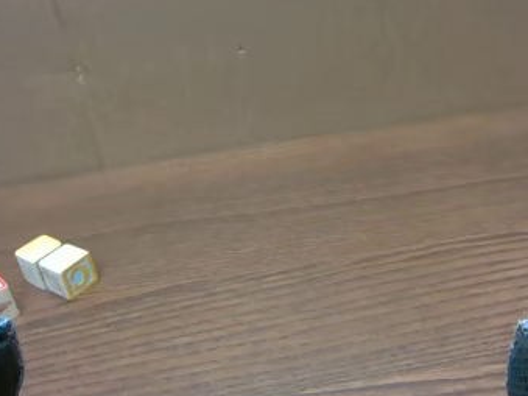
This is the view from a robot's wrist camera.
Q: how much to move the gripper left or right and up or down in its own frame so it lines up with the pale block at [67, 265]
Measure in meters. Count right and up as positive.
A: [-0.157, -0.170]
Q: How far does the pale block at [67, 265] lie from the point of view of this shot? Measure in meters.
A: 0.402
